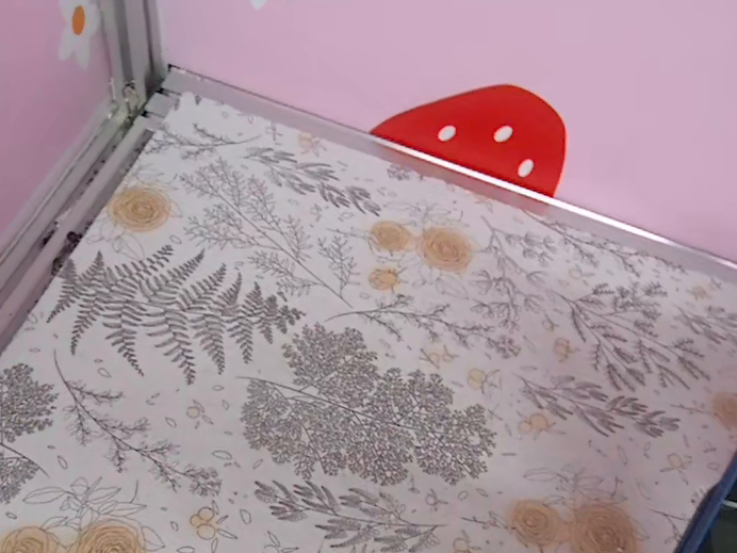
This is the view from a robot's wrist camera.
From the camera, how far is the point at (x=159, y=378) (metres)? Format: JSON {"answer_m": 0.427}
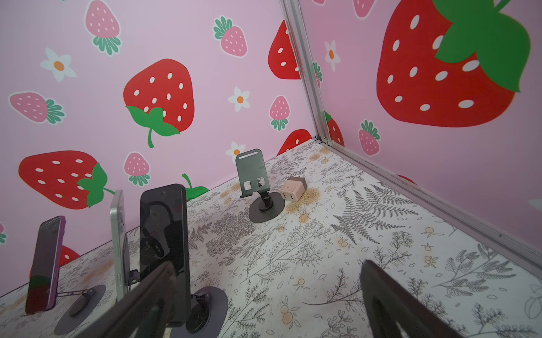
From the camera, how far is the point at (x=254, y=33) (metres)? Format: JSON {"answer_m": 0.501}
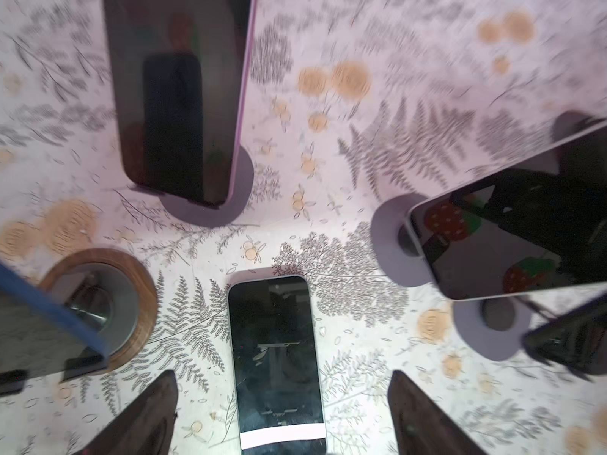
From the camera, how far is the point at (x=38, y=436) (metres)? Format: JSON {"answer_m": 0.174}
